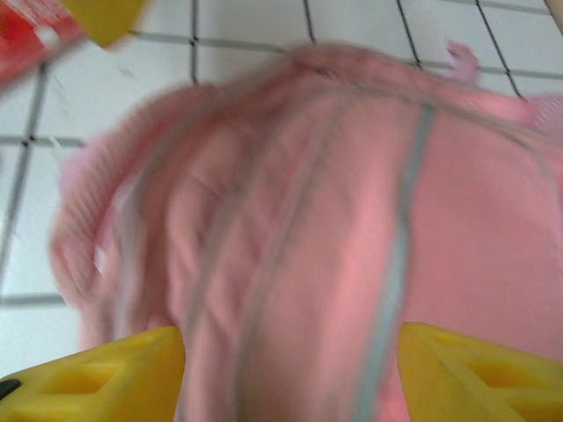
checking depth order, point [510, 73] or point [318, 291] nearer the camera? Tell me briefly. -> I'd say point [318, 291].
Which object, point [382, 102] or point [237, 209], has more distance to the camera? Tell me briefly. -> Point [382, 102], by depth.
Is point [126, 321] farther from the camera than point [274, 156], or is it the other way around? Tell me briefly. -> Looks like point [274, 156].
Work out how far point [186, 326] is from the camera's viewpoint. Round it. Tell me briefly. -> 6 inches, roughly.
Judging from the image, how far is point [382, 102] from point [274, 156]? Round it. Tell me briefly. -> My estimate is 3 inches.
